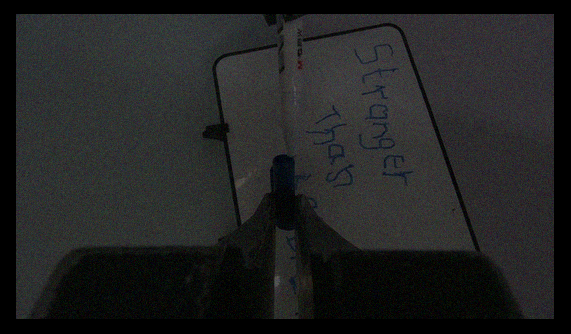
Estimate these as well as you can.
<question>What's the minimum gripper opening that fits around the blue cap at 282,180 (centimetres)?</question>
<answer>1.1 centimetres</answer>
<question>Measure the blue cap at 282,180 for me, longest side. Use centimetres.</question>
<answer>4.0 centimetres</answer>
